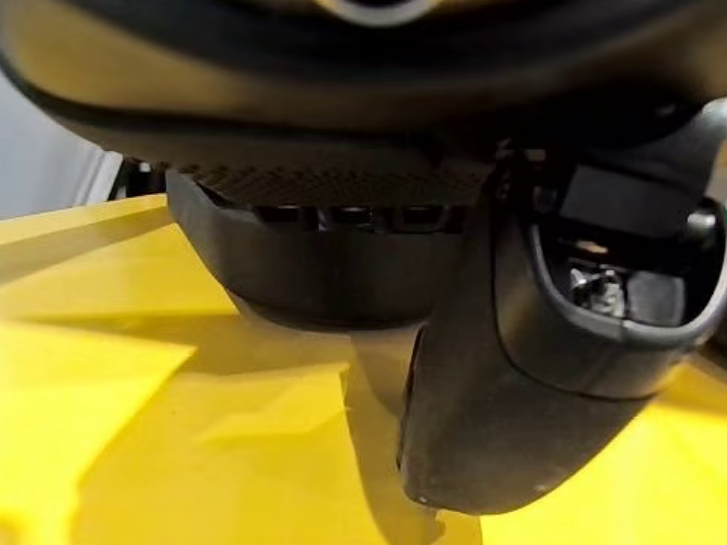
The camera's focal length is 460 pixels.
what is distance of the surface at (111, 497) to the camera 11.3 cm
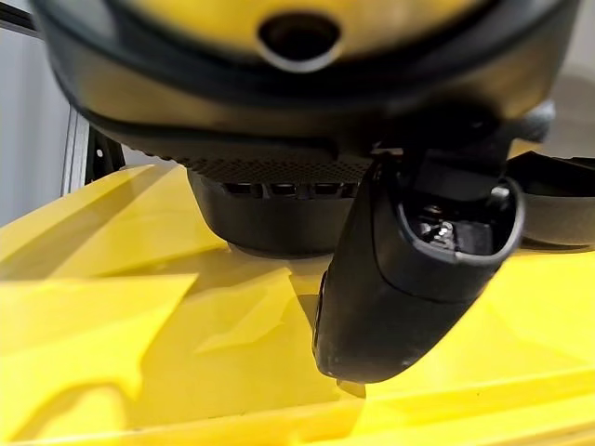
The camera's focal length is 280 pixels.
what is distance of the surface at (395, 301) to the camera 6.1 cm
